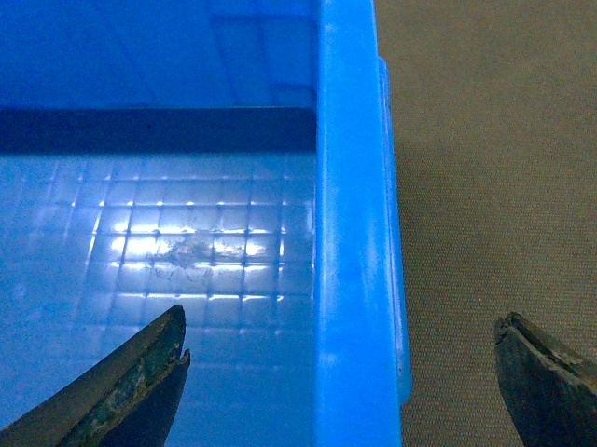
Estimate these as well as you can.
How far is it from the box @ (x=187, y=248) over to the surface at (x=70, y=84)?
Answer: Around 6 inches, point to point.
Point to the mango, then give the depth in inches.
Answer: I can't answer that: there isn't a mango in the photo.
